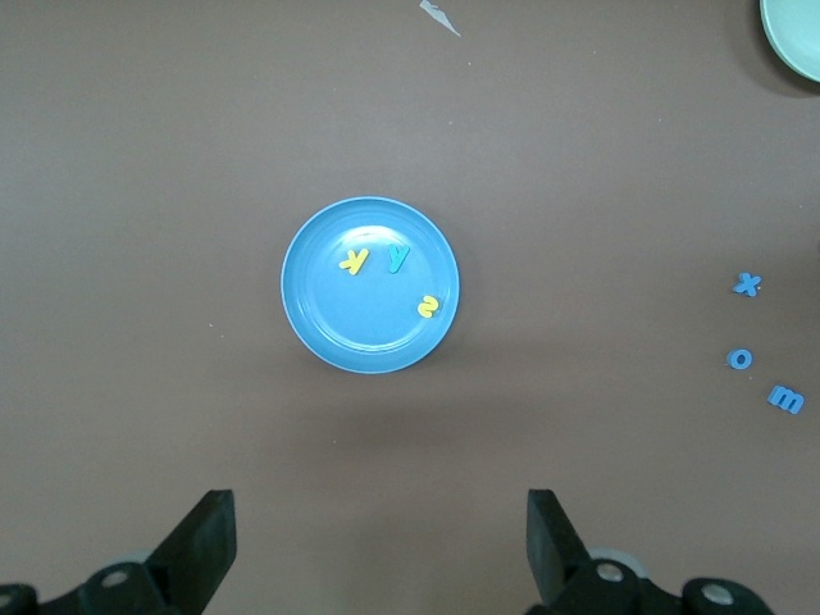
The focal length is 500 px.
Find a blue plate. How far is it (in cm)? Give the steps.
Pixel: (370, 285)
Edges: (281, 285), (459, 285)
Apparent size = 459 - 281 = 178 px
Actual size ≈ 19.8 cm
Distance from the camera = focal length × actual size / apparent size = 500 × 19.8 / 178 = 55.6 cm
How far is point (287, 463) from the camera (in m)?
0.61
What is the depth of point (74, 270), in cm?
57.4
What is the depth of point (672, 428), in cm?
59.6
